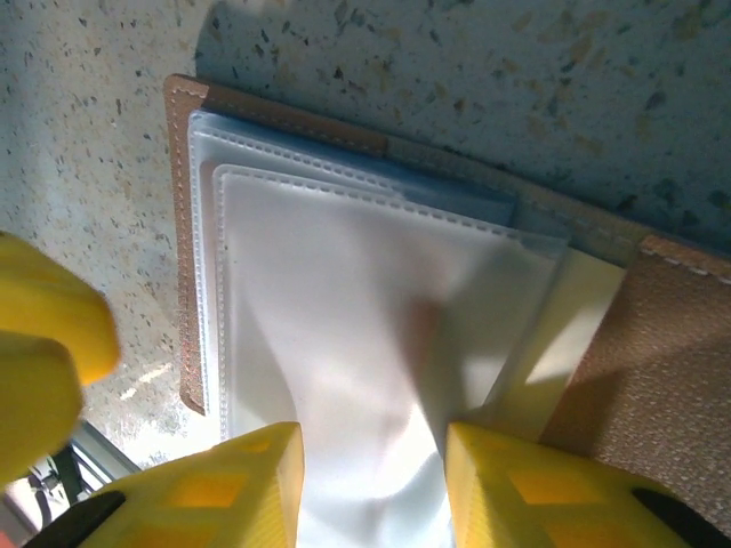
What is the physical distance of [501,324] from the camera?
0.243 ft

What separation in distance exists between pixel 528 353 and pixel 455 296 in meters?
0.015

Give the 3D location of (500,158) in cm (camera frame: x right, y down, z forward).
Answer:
(2.2, -1.9, 7.2)

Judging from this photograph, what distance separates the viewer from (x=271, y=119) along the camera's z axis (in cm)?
9.1

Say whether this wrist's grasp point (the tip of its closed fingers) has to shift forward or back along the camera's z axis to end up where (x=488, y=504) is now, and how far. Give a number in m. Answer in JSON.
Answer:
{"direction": "back", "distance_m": 0.031}

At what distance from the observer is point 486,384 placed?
0.080m

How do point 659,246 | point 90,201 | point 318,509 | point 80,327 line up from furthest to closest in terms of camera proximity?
point 90,201 → point 318,509 → point 80,327 → point 659,246

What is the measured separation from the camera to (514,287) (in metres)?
0.070

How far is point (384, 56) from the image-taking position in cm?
7.6

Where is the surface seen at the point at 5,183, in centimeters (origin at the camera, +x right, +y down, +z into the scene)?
(-15.3, -4.0, 18.7)

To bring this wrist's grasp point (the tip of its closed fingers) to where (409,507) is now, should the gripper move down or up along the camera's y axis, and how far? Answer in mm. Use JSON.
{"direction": "down", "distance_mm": 19}

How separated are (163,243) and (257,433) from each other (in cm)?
7.8

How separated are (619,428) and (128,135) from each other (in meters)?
0.137

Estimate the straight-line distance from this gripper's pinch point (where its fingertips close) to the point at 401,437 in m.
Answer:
0.007

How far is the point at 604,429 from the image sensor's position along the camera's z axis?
2.88 inches

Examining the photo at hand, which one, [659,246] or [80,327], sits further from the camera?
[80,327]

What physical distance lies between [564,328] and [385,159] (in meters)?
0.042

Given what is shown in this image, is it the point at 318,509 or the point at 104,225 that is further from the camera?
the point at 104,225

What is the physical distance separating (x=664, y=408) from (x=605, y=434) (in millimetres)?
10

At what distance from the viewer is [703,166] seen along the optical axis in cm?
5.8

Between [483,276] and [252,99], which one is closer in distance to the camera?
[483,276]

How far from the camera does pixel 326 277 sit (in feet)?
0.290

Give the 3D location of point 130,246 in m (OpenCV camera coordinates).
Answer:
(-0.079, -0.011, 0.148)

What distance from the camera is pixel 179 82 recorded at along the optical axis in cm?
10.2

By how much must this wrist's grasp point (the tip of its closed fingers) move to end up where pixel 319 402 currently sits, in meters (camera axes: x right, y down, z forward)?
(-0.013, -0.006, 0.011)

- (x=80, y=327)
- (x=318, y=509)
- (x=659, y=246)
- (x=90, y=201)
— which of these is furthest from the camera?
(x=90, y=201)

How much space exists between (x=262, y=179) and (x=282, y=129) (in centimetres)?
1.1
